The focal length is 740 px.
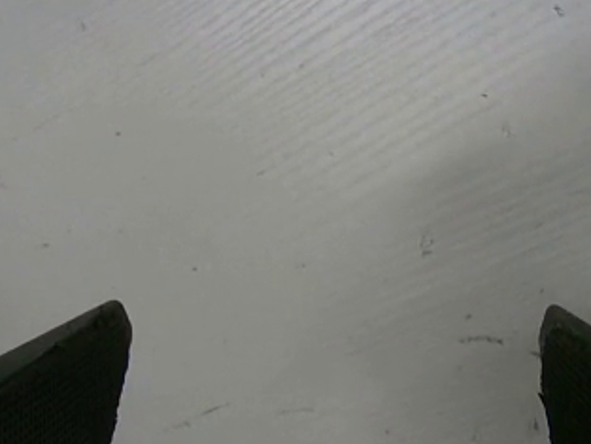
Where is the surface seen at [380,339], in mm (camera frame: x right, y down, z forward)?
(31, 43, 269)

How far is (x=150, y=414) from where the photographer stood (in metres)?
0.312

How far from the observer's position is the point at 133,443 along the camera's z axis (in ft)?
1.042

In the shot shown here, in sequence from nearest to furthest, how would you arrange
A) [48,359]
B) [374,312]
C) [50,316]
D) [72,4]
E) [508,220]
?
[48,359], [508,220], [374,312], [72,4], [50,316]

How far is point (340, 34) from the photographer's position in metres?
0.256

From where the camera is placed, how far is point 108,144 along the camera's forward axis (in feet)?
0.973

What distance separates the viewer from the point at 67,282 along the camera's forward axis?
315 mm

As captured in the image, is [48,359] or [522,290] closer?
[48,359]

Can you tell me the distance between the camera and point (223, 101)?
0.276 m

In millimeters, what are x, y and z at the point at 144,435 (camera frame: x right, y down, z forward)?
(-63, 90, 315)

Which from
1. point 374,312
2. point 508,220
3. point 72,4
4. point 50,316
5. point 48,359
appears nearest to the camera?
point 48,359

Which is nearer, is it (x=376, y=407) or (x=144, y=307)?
(x=376, y=407)

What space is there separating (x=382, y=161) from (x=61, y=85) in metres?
0.133

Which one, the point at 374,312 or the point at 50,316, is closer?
the point at 374,312

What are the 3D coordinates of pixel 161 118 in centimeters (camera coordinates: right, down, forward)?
(-5.0, -3.9, 28.6)

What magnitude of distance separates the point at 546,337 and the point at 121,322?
0.083 metres

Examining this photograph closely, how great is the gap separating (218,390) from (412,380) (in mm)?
80

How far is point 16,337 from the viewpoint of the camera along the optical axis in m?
0.330

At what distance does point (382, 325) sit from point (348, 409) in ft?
0.120

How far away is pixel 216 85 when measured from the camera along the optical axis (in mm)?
276

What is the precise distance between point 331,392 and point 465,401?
0.168 ft

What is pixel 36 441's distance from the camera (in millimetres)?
111

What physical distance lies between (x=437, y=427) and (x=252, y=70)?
0.481 ft
